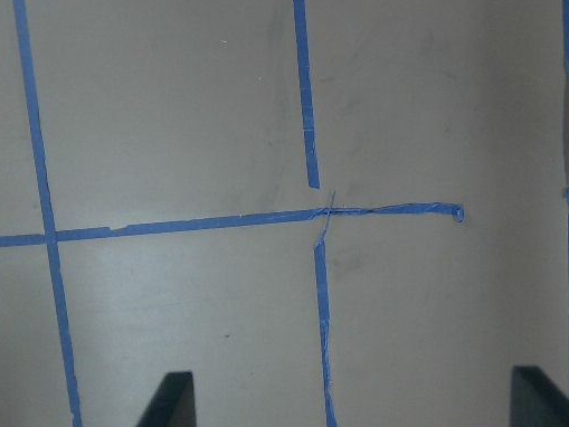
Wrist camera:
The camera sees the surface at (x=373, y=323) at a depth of 492 mm.
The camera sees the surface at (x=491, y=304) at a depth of 485 mm.
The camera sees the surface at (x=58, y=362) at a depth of 509 mm.
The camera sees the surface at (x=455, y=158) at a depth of 463 mm.
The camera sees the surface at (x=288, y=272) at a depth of 486 mm.
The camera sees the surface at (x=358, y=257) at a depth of 482 mm.
